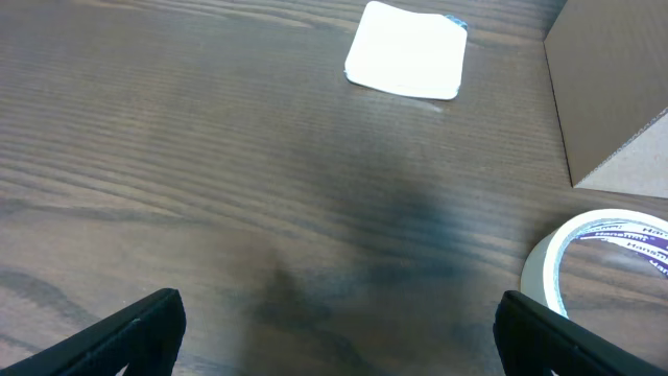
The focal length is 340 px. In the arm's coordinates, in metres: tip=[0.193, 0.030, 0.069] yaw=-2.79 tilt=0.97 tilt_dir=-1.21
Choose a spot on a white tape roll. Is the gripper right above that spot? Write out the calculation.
White tape roll: at (624, 228)
Spot straight below the gripper: (336, 339)
Offset right in the image ≈ 0.147 m
Offset up in the image ≈ 0.049 m
Image right, in the arm's axes = (cos(yaw), sin(yaw)) = (cos(-2.79), sin(-2.79)) = (-0.939, -0.344)
Image up, in the arm's axes = (-sin(yaw), cos(yaw)) = (0.344, -0.939)
Move = offset right * image right + offset up * image up = 0.147 * (-0.939, -0.344) + 0.049 * (0.344, -0.939) = (-0.121, -0.097) m
Goal = tip + move = (0.193, 0.030) + (-0.121, -0.097) = (0.072, -0.067) m
Distance to move = sqrt((-0.121)^2 + (-0.097)^2) = 0.155 m
Lined up (within 0.02 m)? 0.155 >= 0.02, so no
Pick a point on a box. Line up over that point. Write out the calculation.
Box: at (606, 41)
Spot straight below the gripper: (336, 339)
Offset right in the image ≈ 0.148 m
Offset up in the image ≈ 0.143 m
Image right, in the arm's axes = (cos(yaw), sin(yaw)) = (cos(-2.79), sin(-2.79)) = (-0.939, -0.344)
Image up, in the arm's axes = (-sin(yaw), cos(yaw)) = (0.344, -0.939)
Move = offset right * image right + offset up * image up = 0.148 * (-0.939, -0.344) + 0.143 * (0.344, -0.939) = (-0.090, -0.185) m
Goal = tip + move = (0.193, 0.030) + (-0.090, -0.185) = (0.103, -0.155) m
Distance to move = sqrt((-0.090)^2 + (-0.185)^2) = 0.206 m
Lined up before moving (within 0.02 m)? 0.206 >= 0.02, so no
